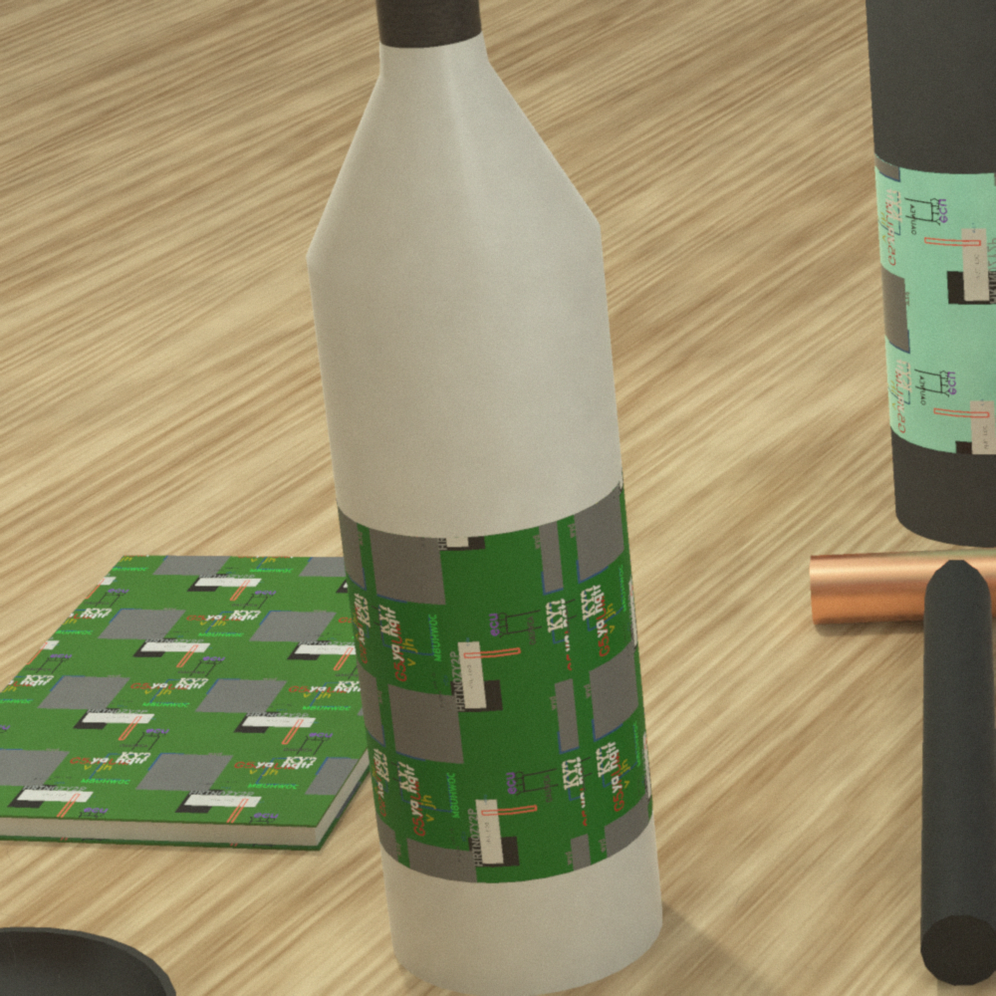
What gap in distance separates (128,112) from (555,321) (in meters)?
1.201

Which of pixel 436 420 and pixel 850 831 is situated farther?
pixel 850 831

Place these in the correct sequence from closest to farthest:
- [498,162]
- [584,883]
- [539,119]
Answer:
[498,162] → [584,883] → [539,119]

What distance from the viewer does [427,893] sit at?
1.032 m

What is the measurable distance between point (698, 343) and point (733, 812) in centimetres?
49.3

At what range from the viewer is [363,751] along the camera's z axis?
1.185 m

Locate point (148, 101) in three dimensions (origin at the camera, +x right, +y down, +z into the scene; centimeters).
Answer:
(-22.5, -25.6, 214.3)

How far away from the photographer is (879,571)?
1.256 m

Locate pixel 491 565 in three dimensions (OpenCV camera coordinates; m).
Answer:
(-0.002, 0.020, 0.981)

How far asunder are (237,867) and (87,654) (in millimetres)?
184

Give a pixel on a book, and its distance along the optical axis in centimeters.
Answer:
[190, 709], 123.3 centimeters

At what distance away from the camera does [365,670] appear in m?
1.022

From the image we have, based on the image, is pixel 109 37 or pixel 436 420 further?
pixel 109 37

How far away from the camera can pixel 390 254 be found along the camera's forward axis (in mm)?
954

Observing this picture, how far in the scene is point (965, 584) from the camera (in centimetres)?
123.3

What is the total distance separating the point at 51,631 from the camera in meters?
1.342

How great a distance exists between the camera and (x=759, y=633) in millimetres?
1271

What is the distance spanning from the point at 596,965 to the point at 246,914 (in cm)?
13.1
